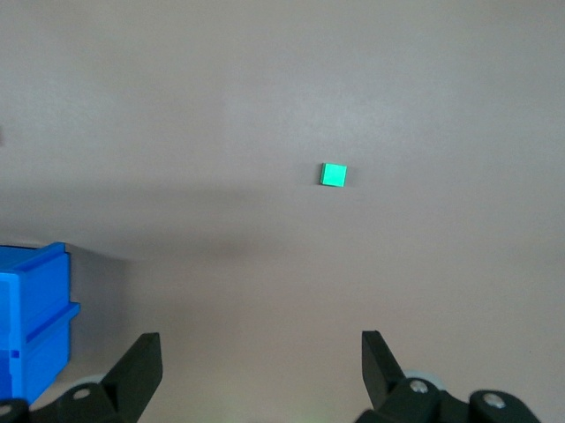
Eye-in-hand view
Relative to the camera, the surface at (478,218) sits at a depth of 622 mm.
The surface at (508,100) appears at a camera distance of 582 mm.
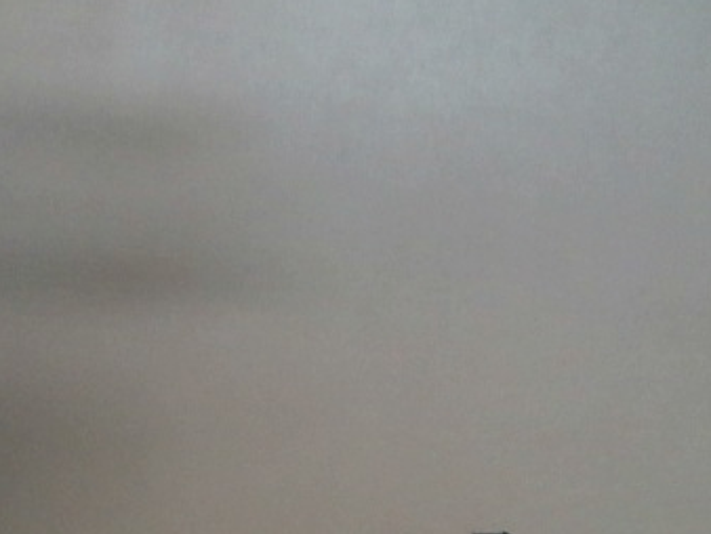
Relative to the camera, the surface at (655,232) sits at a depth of 613 mm.
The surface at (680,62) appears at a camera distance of 582 mm.
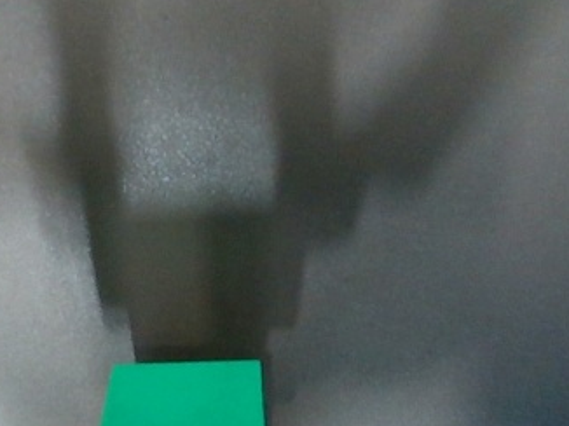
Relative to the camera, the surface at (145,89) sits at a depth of 142 mm.
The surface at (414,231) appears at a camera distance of 169 mm.
